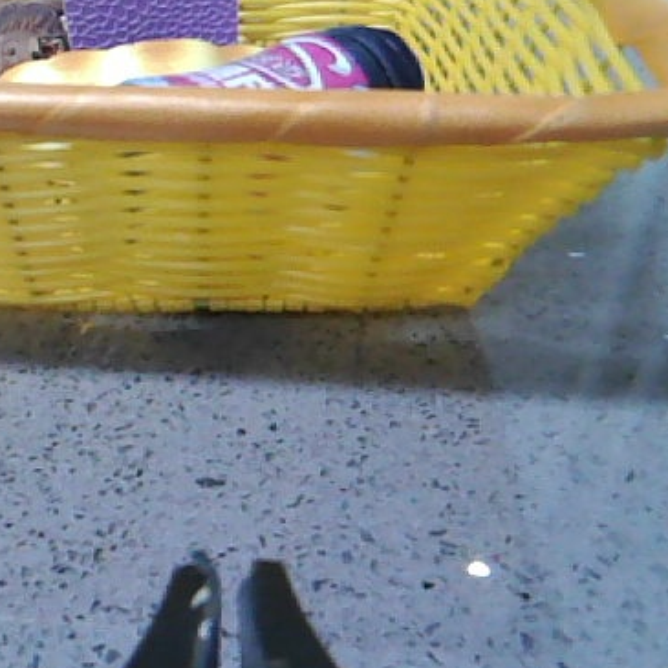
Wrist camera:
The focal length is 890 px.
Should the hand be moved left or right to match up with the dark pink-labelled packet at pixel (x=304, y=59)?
right

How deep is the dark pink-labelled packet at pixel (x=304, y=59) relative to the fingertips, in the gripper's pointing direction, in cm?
14.8

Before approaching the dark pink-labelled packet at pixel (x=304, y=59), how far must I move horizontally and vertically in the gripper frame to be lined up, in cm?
right 2.4 / up 6.8

